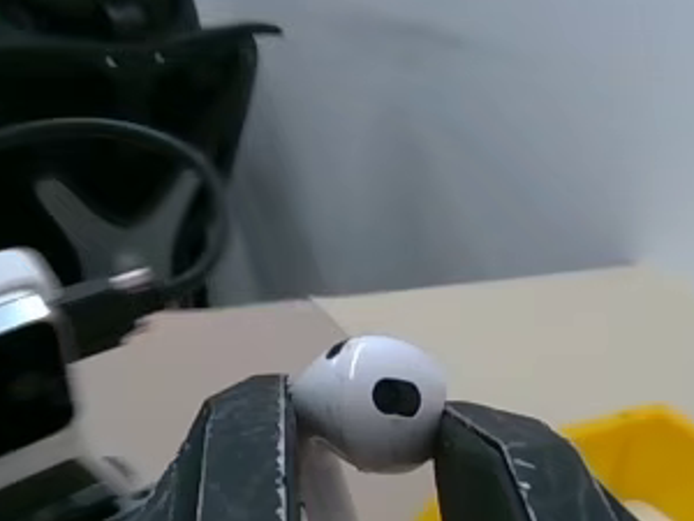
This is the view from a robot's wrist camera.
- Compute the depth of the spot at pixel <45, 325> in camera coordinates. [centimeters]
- Around 21.2 centimeters
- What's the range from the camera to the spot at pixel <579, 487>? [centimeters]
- Around 7.3 centimeters
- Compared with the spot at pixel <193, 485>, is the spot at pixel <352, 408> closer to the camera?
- No
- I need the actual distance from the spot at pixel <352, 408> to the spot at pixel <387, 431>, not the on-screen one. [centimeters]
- Around 0.4 centimeters
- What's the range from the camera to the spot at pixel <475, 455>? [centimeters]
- Around 8.2 centimeters
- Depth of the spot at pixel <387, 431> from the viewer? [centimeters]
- Around 9.5 centimeters
